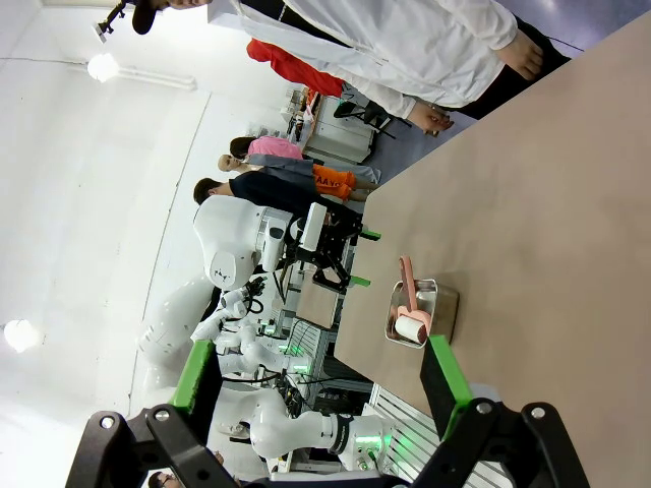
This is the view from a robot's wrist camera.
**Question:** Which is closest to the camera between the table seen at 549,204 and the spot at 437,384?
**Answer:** The spot at 437,384

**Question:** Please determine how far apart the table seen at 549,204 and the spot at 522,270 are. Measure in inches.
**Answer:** 4.2 in

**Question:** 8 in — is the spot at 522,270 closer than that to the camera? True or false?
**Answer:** False

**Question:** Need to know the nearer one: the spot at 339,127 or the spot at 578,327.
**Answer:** The spot at 578,327

